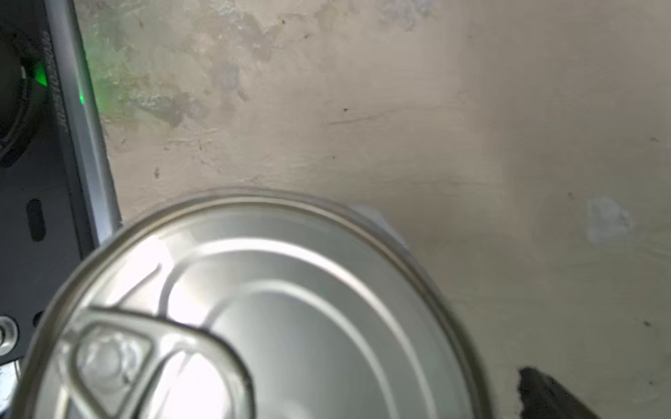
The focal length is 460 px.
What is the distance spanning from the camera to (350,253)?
0.075 metres

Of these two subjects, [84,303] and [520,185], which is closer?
[84,303]

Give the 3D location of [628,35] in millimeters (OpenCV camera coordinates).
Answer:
(116, -66, 187)

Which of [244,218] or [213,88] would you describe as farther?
[213,88]

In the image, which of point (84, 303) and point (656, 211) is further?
point (656, 211)

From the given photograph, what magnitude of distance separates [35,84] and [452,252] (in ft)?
0.579

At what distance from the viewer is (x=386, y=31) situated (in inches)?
7.40

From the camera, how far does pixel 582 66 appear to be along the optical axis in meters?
0.186

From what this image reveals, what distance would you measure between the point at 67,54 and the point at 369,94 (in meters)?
0.134

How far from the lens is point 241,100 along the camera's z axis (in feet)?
0.611

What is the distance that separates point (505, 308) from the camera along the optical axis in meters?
0.180

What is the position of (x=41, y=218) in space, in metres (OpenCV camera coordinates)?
(-0.116, 0.003, 0.174)

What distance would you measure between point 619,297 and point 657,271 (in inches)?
0.64

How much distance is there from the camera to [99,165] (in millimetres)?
184

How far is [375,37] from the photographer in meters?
0.188

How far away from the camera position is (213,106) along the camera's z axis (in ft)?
0.612

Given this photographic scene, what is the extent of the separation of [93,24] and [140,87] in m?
0.037
